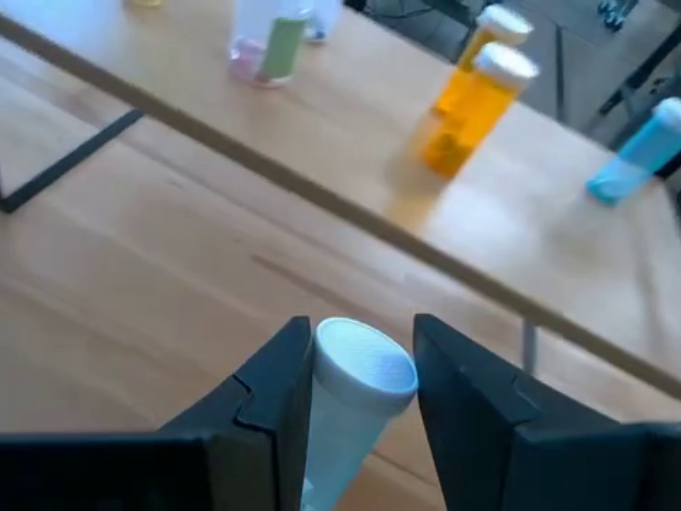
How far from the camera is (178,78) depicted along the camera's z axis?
0.695 feet

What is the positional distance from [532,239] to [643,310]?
6.4cm

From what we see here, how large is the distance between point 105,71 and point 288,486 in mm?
197

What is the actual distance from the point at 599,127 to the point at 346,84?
3.419 m

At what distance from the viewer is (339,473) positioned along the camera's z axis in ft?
0.377

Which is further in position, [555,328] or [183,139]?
[183,139]

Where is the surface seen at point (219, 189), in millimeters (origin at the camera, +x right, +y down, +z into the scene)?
(-102, -55, 383)

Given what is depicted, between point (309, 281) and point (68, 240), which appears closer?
point (68, 240)

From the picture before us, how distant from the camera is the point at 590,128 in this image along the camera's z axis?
10.026 ft

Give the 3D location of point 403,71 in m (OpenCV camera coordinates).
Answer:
(0.042, -0.124, 0.312)

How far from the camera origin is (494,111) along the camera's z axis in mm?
215

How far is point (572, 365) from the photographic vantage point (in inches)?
16.34

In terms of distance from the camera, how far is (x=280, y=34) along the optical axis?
21.2cm

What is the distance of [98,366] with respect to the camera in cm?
25.9

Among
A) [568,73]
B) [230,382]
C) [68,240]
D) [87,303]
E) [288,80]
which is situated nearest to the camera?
[230,382]

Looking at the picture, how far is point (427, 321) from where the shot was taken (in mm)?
104

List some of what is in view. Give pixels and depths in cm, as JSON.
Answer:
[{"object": "white-capped pale bottle", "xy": [349, 391], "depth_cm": 9.6}, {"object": "shelf", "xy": [328, 148], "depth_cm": 22.2}]

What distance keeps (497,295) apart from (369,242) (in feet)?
0.696
